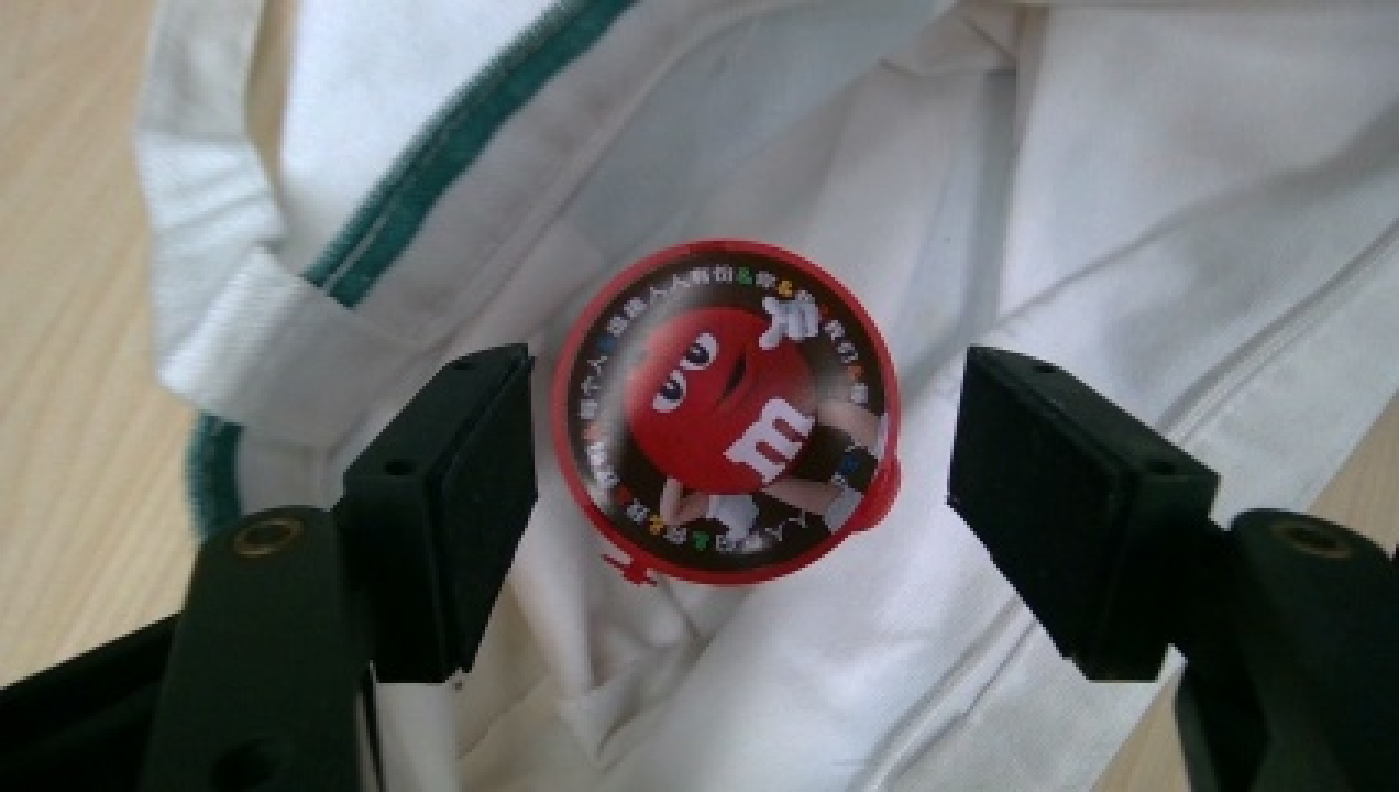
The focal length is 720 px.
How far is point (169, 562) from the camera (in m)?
0.200
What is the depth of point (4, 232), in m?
0.216
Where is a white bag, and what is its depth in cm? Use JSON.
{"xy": [1087, 183], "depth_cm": 19.6}
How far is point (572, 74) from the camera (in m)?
0.121
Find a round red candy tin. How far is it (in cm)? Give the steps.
Position in the image: (727, 391)
Edge pixels: (555, 412), (895, 412)
Size in the image = 895 - 555 = 340 px
True size ≈ 6.3 cm
Distance from the camera = focal length · true size / size in the image = 720 · 6.3 / 340 = 13.3 cm
